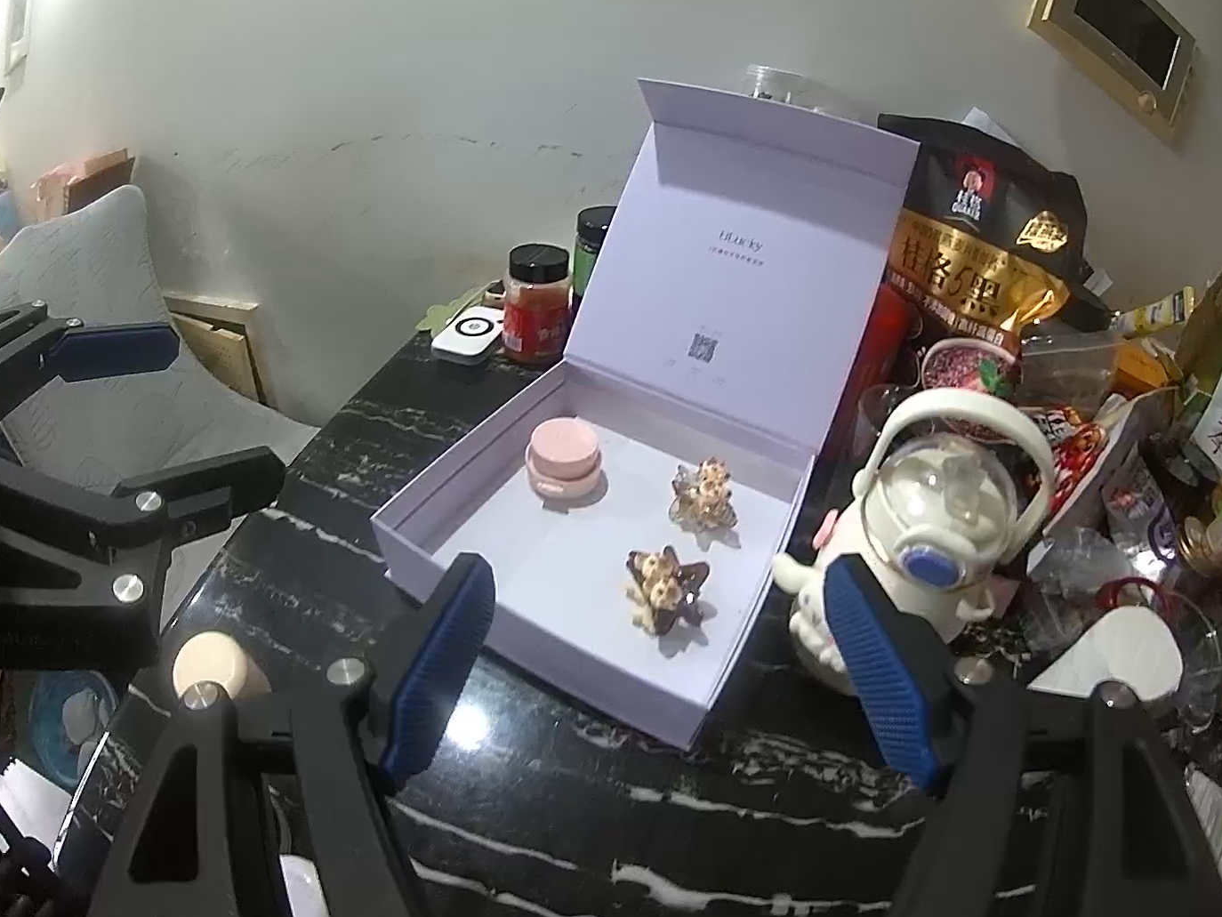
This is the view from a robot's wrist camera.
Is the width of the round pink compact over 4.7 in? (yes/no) no
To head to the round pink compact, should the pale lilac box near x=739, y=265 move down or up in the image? down
